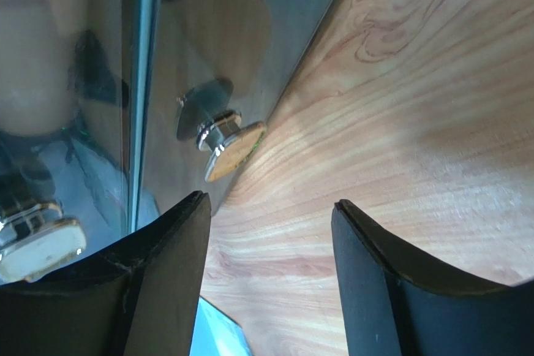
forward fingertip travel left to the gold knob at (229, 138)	27 mm
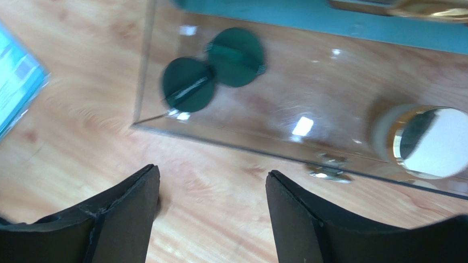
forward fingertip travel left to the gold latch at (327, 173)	44 mm
